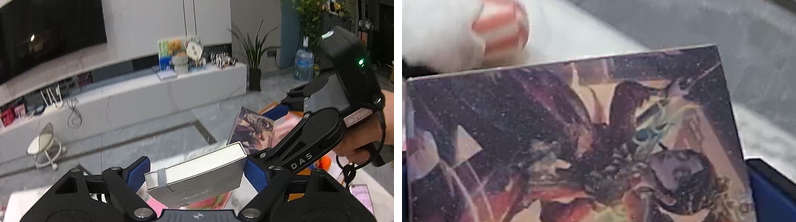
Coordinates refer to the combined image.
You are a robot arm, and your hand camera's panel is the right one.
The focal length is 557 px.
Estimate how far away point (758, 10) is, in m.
1.21
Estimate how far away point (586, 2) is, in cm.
119.4
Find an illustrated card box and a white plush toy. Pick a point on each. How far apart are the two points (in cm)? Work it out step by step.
Illustrated card box: pixel (581, 163), depth ~ 11.7 cm
White plush toy: pixel (445, 26), depth ~ 42.2 cm
Offset in the image plane ~ 11.1 cm
Depth offset = 42.2 - 11.7 = 30.5 cm
Distance = sqrt(offset in the image plane**2 + depth offset**2) = sqrt(11.1**2 + 30.5**2) = 32.5 cm
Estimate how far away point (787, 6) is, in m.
1.23
